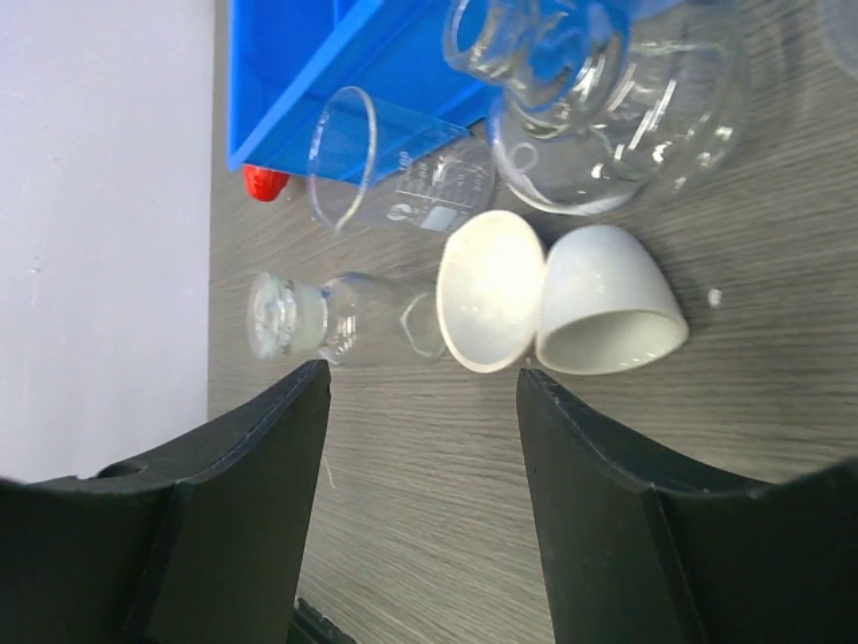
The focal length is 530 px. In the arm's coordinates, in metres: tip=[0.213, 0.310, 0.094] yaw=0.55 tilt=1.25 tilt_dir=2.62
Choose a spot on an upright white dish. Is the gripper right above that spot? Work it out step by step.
Upright white dish: at (495, 287)
Where the gripper would land: (599, 384)
Offset right in the image ≈ -0.036 m
Offset up in the image ≈ 0.039 m
Image right, in the arm's axes = (cos(yaw), sin(yaw)) = (cos(0.55), sin(0.55)) = (0.853, 0.523)
Image up, in the arm's axes = (-sin(yaw), cos(yaw)) = (-0.523, 0.853)
Move = offset right × image right + offset up × image up = -0.036 × (0.853, 0.523) + 0.039 × (-0.523, 0.853) = (-0.051, 0.014) m
Target = tip + move = (0.213, 0.310) + (-0.051, 0.014) = (0.162, 0.324) m
Length of the move = √((-0.051)² + 0.014²) = 0.053 m
Lined up (within 0.02 m)? 0.053 ≥ 0.02, so no
